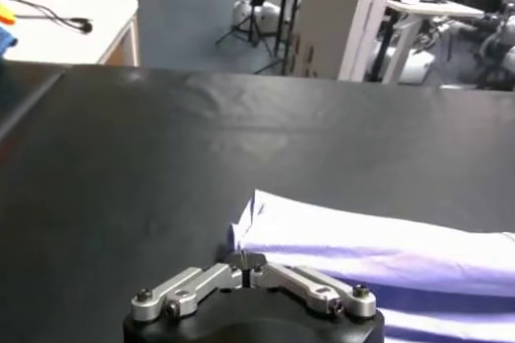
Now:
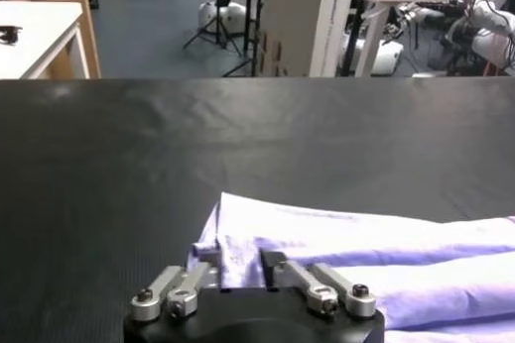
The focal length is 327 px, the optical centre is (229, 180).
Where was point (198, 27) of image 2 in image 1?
[232, 24]
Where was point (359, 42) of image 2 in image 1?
[390, 50]
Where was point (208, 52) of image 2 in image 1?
[240, 49]
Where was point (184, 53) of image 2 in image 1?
[216, 49]
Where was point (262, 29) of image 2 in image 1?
[295, 32]
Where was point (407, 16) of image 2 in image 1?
[440, 28]
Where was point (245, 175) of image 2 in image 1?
[285, 154]
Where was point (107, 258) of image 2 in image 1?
[185, 200]
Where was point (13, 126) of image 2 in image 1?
[101, 102]
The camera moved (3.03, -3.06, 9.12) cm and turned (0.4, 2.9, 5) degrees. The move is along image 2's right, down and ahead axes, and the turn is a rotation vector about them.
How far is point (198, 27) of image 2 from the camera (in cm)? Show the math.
Same point in image 1: (232, 24)
Lens distortion: small
Corrected for the turn = (232, 24) rotated by (-0.4, -2.9, -5) degrees = (202, 28)
Shift in x = 202 - 198 = 4 px, too small to triangulate
Depth ≈ 368.4 cm
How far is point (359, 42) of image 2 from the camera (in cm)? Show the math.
Same point in image 1: (390, 50)
Lens distortion: small
Corrected for the turn = (390, 50) rotated by (-0.4, -2.9, -5) degrees = (358, 43)
Shift in x = 358 - 359 = -1 px, too small to triangulate
Depth ≈ 258.6 cm
